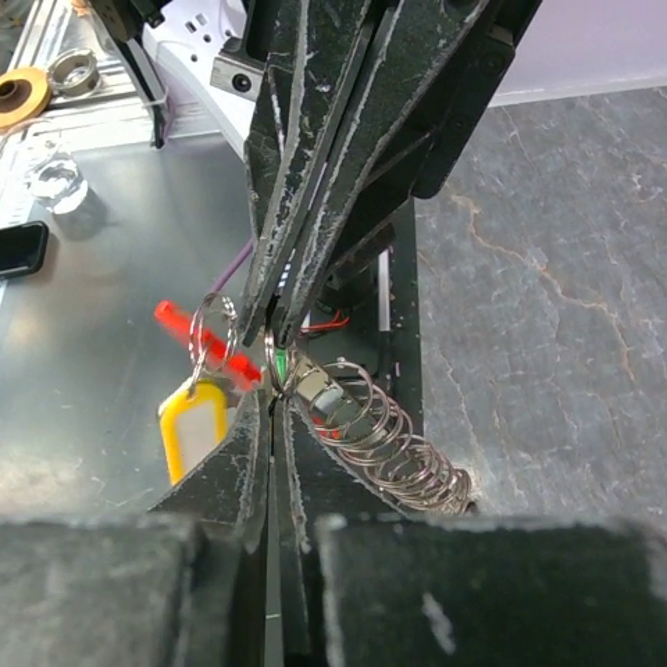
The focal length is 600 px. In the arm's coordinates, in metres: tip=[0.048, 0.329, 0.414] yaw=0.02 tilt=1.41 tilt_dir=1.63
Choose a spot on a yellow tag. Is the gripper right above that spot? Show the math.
Yellow tag: at (191, 417)
Going straight down, the gripper lands at: (377, 592)
Offset right in the image ≈ -0.030 m
Offset up in the image ≈ 0.009 m
Image right, in the arm's axes = (cos(yaw), sin(yaw)) = (cos(0.02), sin(0.02)) = (1.000, 0.020)
Image up, in the arm's axes = (-sin(yaw), cos(yaw)) = (-0.020, 1.000)
Move = offset right · image right + offset up · image up = -0.030 · (1.000, 0.020) + 0.009 · (-0.020, 1.000) = (-0.030, 0.008) m
New position = tip + move = (0.048, 0.329) + (-0.030, 0.008) = (0.018, 0.337) m
Length of the move = √((-0.030)² + 0.008²) = 0.031 m
Lined up (within 0.02 m)? 0.031 ≥ 0.02, so no
